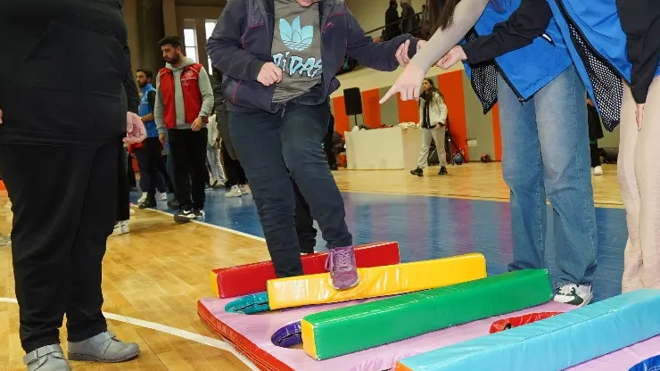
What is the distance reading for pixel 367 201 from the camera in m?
7.46

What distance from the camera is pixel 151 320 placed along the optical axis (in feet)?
9.43

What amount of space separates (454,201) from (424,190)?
1.62 m

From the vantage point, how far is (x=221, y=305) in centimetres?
265

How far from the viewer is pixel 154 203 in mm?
8568

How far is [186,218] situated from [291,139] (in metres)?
4.25

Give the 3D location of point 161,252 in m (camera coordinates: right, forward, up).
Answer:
(-1.12, 4.79, -0.46)

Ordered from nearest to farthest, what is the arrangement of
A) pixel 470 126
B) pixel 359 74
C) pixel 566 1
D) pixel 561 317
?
pixel 561 317
pixel 566 1
pixel 470 126
pixel 359 74

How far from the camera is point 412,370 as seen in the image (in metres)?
1.36

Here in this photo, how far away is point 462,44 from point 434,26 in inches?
4.9

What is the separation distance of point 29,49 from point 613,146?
11.1 meters

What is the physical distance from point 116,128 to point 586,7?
150 cm

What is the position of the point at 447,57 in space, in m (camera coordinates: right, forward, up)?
(0.42, 2.32, 0.45)

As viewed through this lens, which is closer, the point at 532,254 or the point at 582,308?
the point at 582,308

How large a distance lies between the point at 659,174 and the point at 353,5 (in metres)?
20.0

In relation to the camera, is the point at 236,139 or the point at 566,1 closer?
the point at 566,1

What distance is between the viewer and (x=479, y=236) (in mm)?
4089

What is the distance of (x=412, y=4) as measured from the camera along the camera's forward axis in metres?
17.4

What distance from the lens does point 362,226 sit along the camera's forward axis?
17.3ft

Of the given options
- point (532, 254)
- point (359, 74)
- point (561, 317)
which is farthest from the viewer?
point (359, 74)

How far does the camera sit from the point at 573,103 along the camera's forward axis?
2.19 metres

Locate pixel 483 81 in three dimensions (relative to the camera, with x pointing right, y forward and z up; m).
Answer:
(0.60, 2.53, 0.40)

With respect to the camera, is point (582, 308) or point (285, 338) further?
point (285, 338)
